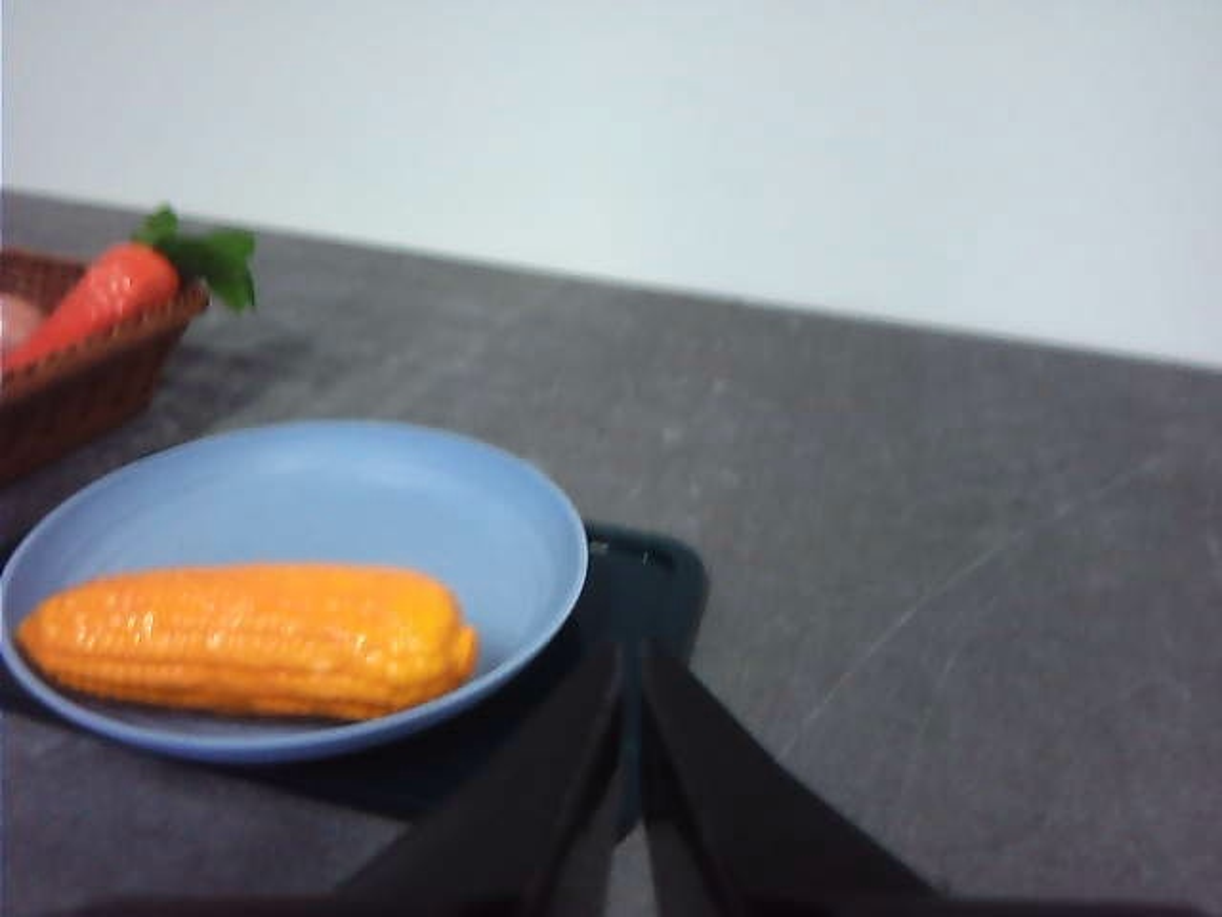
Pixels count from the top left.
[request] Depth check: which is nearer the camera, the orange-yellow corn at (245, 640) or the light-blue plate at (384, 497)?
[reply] orange-yellow corn
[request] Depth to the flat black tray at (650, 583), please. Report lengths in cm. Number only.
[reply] 36.5
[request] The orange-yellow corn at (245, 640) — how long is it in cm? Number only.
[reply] 13.7
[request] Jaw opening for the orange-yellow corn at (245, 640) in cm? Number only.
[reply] 4.5
